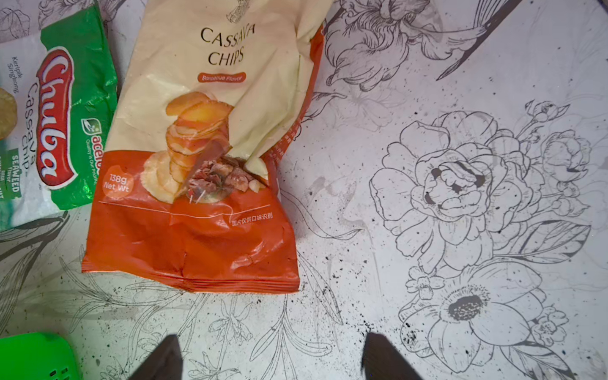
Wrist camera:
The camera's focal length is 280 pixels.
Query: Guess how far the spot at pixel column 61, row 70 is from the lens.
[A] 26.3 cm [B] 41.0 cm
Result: A
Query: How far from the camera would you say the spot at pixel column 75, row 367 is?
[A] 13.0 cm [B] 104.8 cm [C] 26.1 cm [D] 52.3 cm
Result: C
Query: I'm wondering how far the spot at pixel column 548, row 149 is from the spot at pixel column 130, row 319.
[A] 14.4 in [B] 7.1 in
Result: A
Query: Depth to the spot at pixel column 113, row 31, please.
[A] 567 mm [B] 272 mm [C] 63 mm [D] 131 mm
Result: B
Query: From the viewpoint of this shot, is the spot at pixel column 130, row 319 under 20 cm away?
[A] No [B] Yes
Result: A
